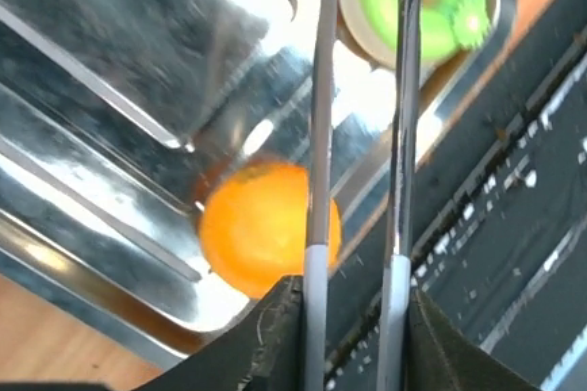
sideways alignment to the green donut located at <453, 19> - right by 40 mm
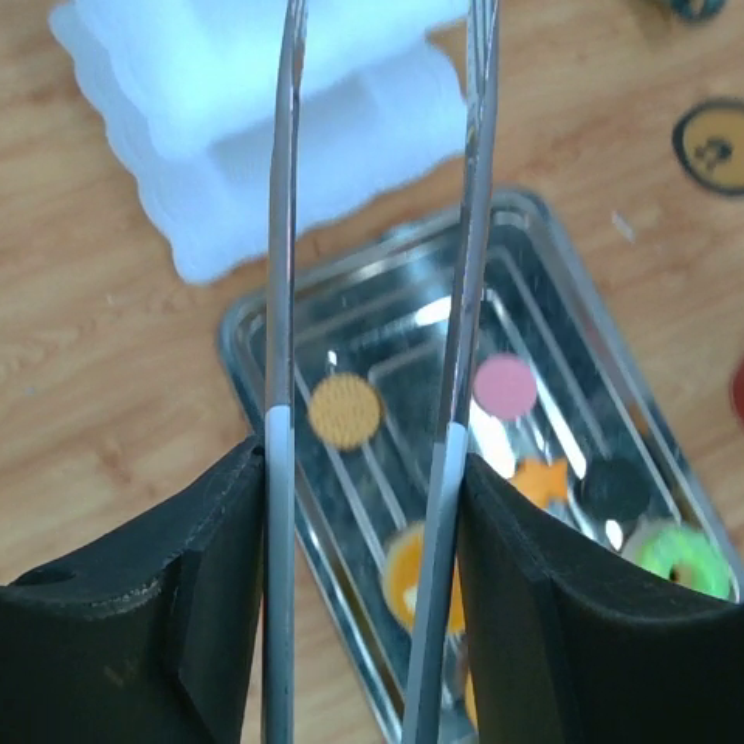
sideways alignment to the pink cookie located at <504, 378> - right by 91 mm
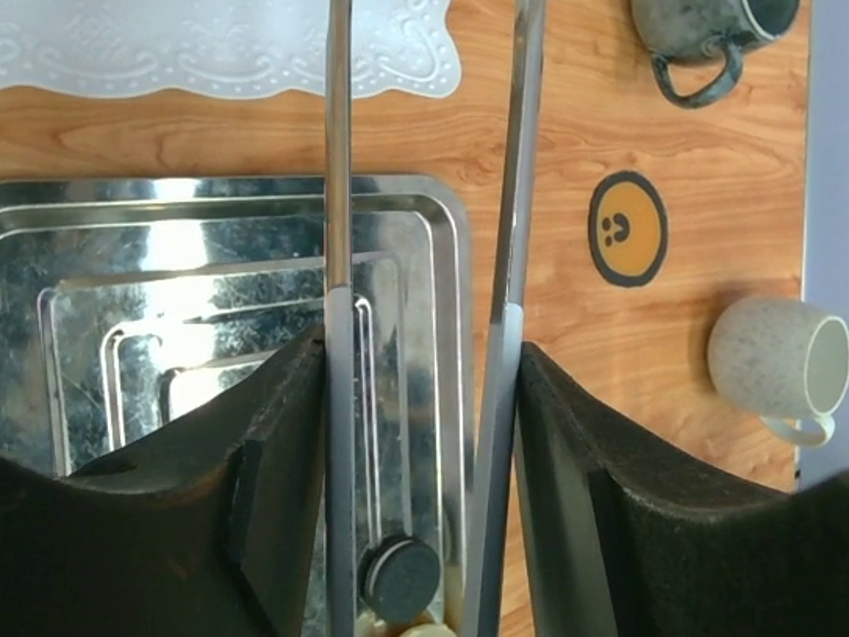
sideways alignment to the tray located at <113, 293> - left by 135 mm
